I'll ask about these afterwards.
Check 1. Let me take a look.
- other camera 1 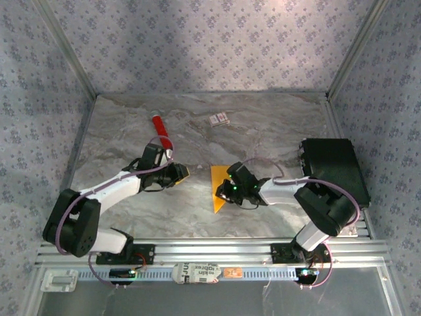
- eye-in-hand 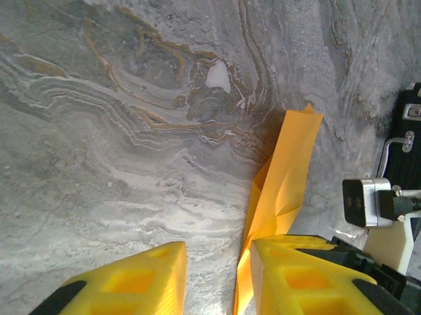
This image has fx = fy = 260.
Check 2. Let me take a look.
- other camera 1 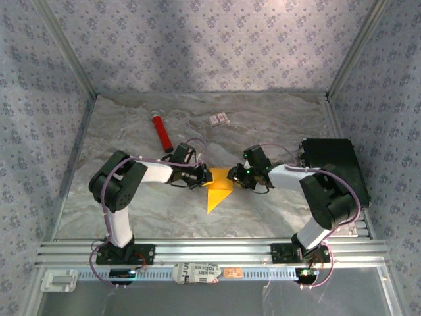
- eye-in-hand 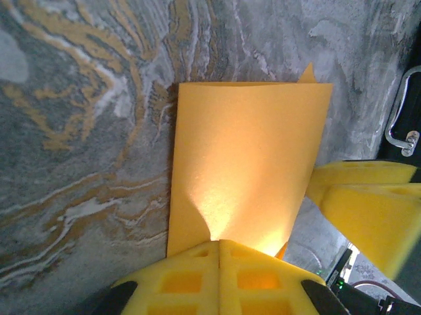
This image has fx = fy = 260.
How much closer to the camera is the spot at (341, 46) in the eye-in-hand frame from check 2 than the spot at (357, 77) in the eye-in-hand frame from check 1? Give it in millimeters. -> 179
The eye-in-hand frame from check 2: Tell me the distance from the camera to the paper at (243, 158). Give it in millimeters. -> 87
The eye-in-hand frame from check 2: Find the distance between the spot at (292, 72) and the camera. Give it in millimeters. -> 101
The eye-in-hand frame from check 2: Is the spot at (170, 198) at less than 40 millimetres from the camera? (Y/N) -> N
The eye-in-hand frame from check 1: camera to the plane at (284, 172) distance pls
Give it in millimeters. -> 223
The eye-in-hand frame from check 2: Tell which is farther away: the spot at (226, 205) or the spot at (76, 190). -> spot at (226, 205)
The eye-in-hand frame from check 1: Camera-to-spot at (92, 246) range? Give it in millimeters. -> 126
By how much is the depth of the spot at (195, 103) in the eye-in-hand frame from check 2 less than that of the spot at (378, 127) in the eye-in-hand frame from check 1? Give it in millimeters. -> 349
